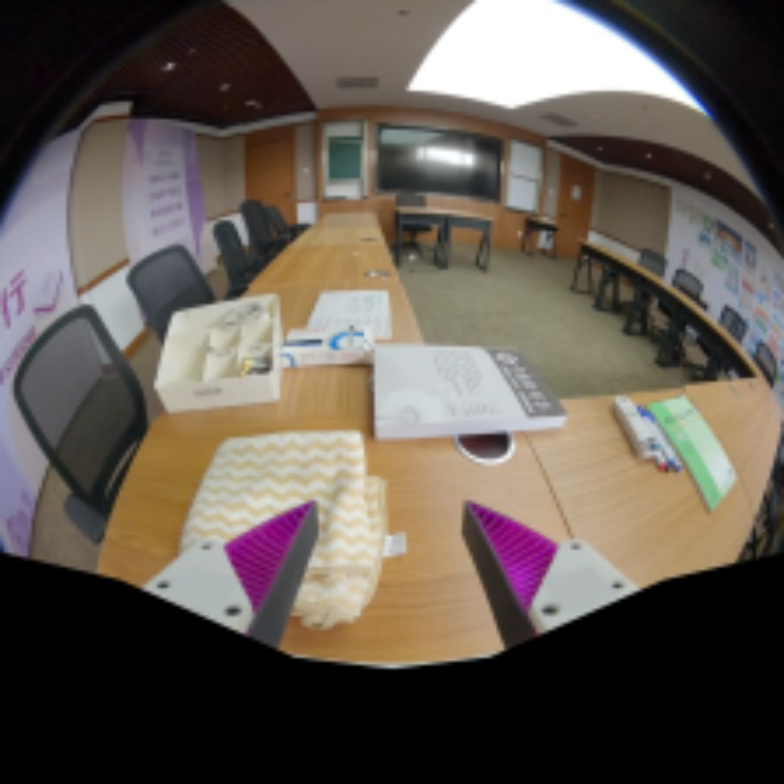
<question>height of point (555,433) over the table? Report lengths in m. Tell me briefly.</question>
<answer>Its height is 0.000 metres.</answer>
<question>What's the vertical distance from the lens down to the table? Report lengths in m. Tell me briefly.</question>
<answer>The camera is at 0.299 metres.</answer>
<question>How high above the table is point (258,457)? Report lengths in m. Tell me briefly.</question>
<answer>Its height is 0.064 metres.</answer>
